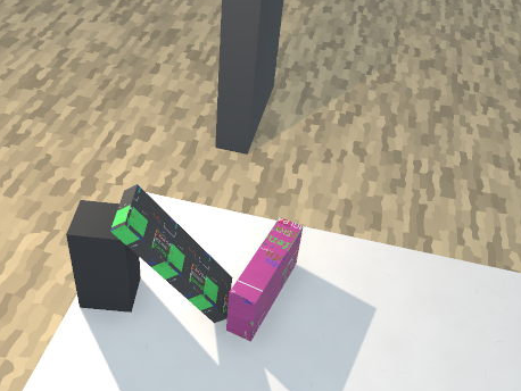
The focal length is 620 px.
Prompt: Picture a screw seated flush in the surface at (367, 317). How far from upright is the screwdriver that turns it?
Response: approx. 0 deg

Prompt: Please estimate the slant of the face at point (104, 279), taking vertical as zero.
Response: approx. 0 deg

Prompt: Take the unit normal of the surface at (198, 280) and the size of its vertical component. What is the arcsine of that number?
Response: approx. 38 deg

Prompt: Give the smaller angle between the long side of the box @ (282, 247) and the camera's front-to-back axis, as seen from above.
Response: approx. 21 deg

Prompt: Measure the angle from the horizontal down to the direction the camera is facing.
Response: approx. 43 deg

